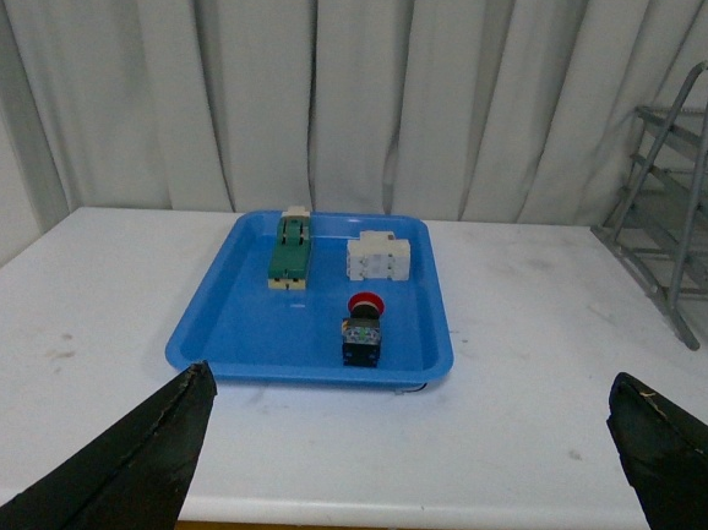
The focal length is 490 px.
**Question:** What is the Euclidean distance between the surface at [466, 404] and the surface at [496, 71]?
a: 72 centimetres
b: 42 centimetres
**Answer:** b: 42 centimetres

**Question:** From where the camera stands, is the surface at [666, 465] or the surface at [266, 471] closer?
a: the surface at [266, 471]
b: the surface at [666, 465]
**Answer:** b: the surface at [666, 465]

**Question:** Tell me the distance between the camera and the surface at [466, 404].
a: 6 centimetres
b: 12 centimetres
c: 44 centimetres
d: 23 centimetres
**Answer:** c: 44 centimetres

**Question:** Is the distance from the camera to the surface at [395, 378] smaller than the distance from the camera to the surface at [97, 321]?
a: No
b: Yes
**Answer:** b: Yes

